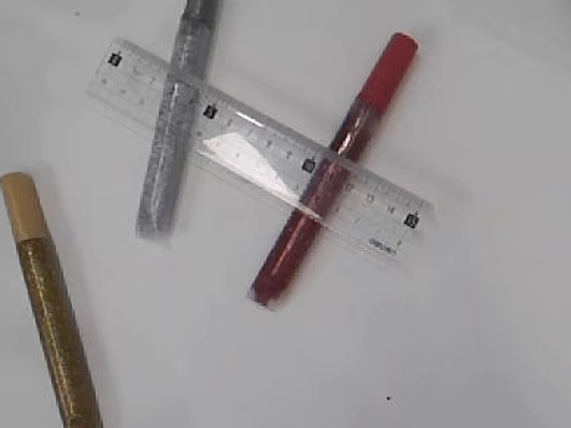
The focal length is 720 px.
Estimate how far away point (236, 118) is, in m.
0.314
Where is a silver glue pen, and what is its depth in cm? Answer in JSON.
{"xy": [171, 143], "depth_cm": 31.9}
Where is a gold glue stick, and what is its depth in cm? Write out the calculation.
Location: (61, 340)
Endpoints: (35, 314), (70, 305)
Span in the image = √((70 - 35)² + (314 - 305)²) = 36 px
Actual span ≈ 1.6 cm
Depth = focal length · actual span / span in the image = 720 · 1.6 / 36 = 32.0 cm
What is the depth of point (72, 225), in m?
0.339
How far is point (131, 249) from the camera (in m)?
0.334
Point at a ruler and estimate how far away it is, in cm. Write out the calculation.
Location: (243, 146)
Endpoints: (97, 68), (411, 236)
Span in the image = √((411 - 97)² + (236 - 68)²) = 356 px
Actual span ≈ 15.9 cm
Depth = focal length · actual span / span in the image = 720 · 15.9 / 356 = 32.2 cm
